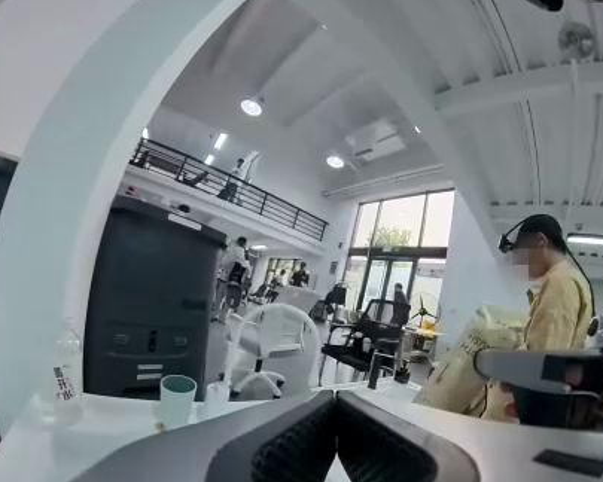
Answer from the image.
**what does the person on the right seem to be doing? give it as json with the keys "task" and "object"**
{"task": "handling a bag", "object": "large beige bag with printing on it"}

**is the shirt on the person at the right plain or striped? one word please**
plain

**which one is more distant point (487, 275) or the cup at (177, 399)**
point (487, 275)

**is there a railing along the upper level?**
yes, a dark railing runs along the upper level.

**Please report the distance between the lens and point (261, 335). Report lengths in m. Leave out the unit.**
1.43

